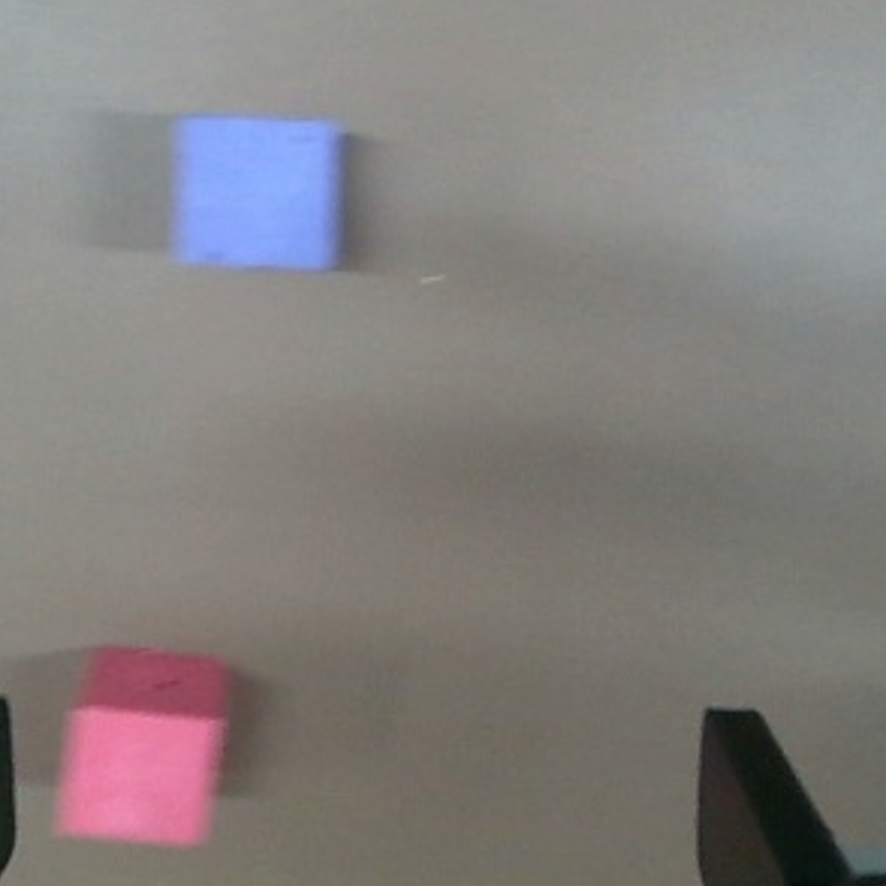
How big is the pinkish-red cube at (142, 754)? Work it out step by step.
Actual span ≈ 8.1 cm
Endpoints: (132, 839), (155, 651)
Span in the image = √((155 − 132)² + (839 − 651)²) = 189 px
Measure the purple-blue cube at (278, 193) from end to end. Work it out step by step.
Actual span ≈ 6.5 cm
Endpoints: (177, 190), (343, 195)
Span in the image = √((343 − 177)² + (195 − 190)²) = 166 px
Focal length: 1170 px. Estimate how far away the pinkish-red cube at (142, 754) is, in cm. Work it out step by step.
Depth = focal length × actual span / span in the image = 1170 × 8.1 / 189 = 50.1 cm
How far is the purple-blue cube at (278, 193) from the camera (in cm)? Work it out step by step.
Depth = focal length × actual span / span in the image = 1170 × 6.5 / 166 = 45.8 cm
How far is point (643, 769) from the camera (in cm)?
59.7
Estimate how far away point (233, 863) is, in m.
0.57
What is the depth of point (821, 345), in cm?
57.6
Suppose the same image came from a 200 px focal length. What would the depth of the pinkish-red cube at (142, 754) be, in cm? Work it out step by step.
Depth = focal length × actual span / span in the image = 200 × 8.1 / 189 = 8.6 cm
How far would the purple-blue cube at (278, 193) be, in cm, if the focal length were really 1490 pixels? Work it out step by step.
Depth = focal length × actual span / span in the image = 1490 × 6.5 / 166 = 58.3 cm
